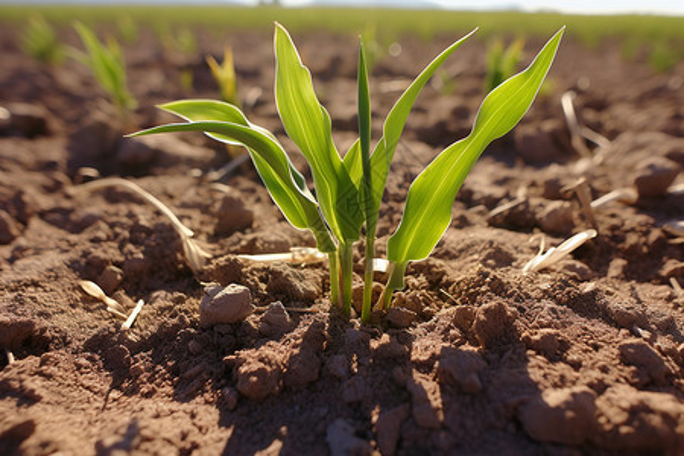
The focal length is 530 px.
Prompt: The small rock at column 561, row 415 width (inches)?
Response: about 1.0 inches

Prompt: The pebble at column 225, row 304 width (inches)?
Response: about 0.9 inches

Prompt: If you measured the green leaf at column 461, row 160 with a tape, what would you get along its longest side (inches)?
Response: about 4.4 inches

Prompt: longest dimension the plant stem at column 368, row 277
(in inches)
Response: about 1.5 inches

